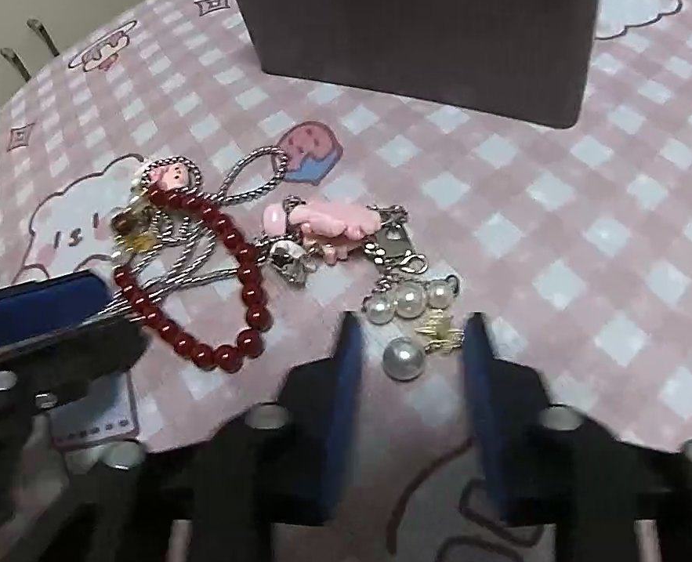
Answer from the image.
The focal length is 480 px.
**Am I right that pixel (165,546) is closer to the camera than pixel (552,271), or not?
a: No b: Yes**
b

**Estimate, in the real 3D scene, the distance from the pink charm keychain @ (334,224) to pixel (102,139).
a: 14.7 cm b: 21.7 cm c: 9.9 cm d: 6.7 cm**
a

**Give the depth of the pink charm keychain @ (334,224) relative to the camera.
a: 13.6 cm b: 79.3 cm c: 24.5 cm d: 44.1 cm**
a

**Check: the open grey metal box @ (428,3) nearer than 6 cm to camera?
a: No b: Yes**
a

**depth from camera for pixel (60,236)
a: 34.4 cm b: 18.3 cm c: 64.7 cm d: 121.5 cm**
b

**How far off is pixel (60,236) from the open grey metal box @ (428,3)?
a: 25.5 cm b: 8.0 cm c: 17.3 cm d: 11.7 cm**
c

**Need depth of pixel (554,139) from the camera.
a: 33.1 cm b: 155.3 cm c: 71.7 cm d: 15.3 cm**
d

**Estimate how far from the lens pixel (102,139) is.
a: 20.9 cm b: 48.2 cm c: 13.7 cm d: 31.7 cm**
a

